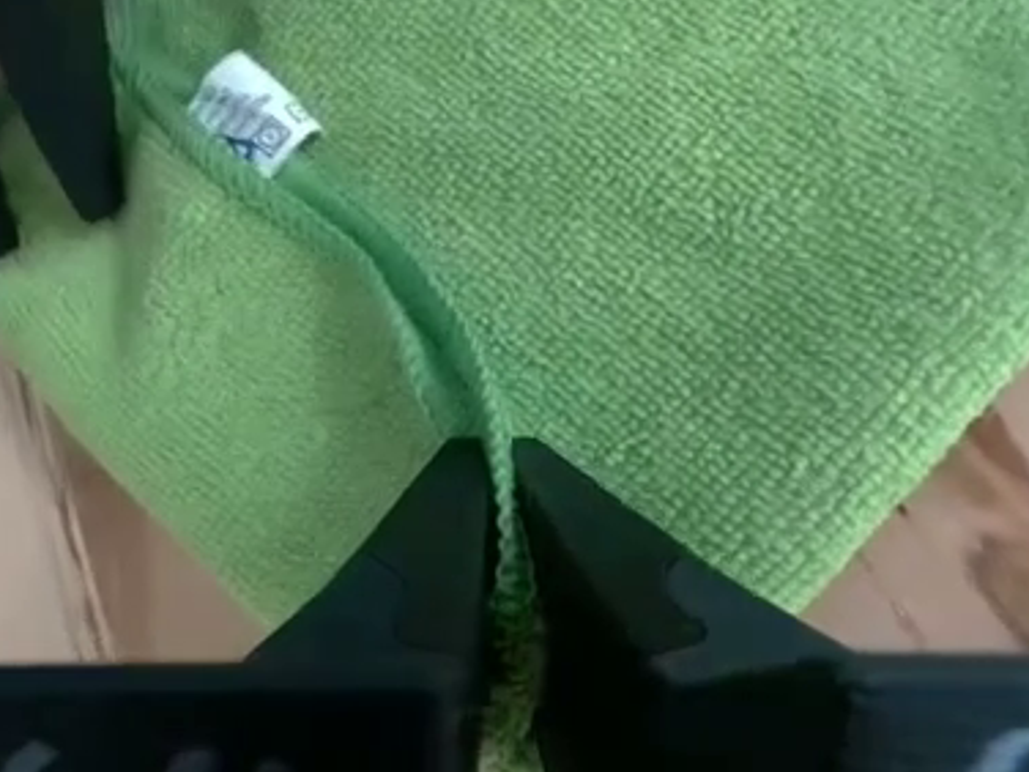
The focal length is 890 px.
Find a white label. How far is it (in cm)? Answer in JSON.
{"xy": [247, 108], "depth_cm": 14.5}
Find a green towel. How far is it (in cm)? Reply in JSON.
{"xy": [770, 94], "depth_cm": 12.8}
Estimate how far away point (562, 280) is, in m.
0.128
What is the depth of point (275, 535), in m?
0.130
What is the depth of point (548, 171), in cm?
13.3
